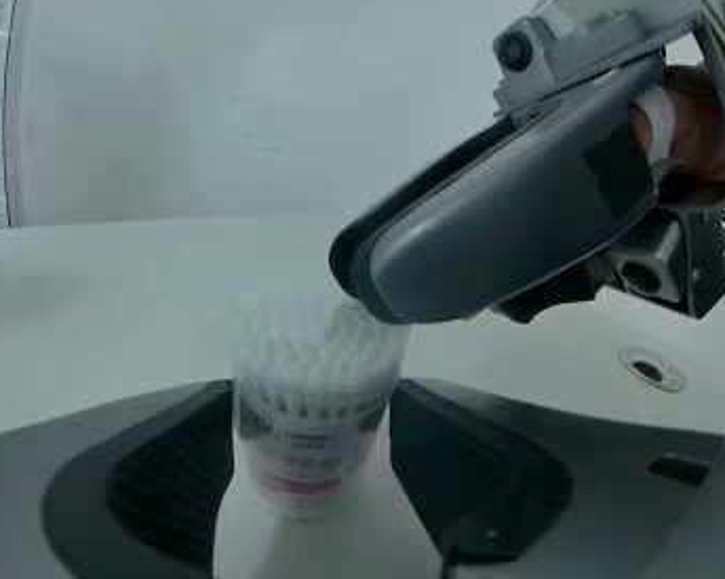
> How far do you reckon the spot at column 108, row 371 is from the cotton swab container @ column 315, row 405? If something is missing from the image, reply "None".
6.0 inches
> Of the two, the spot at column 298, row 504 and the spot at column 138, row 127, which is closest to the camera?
the spot at column 298, row 504
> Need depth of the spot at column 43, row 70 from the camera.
11.9 inches
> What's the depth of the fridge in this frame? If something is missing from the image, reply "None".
None
